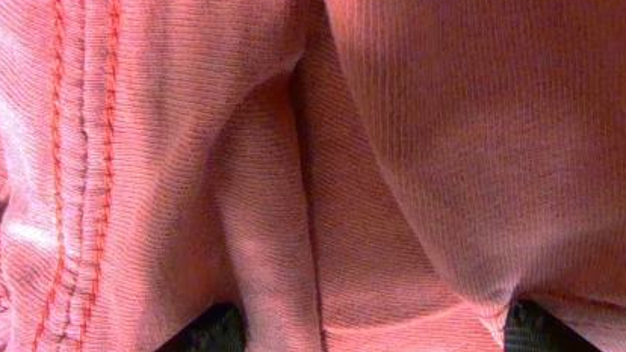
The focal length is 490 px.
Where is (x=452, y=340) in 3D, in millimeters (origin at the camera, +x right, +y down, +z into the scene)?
(29, 34, 99)

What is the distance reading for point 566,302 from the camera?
86mm

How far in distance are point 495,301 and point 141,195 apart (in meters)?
0.064

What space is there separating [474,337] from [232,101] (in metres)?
0.067

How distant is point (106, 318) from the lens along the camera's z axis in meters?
0.089

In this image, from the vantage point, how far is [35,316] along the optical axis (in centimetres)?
9.1

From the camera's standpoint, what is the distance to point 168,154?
76 mm

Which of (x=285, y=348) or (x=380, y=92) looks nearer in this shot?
(x=380, y=92)

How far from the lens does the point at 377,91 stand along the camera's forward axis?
0.238 feet

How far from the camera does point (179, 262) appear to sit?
0.282 ft

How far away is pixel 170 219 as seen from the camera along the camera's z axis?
0.081 m

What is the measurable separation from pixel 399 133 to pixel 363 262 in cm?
2.9

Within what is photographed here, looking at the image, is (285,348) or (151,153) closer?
(151,153)

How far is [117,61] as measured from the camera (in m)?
0.070

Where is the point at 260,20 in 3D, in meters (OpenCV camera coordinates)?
(-0.007, -0.022, 0.068)

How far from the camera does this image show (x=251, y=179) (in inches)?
3.26

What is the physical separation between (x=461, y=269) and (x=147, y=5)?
0.065 m

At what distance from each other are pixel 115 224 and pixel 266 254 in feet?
0.082

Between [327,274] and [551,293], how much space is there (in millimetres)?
42

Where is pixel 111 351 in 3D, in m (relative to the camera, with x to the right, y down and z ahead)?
(-0.035, 0.031, 0.092)
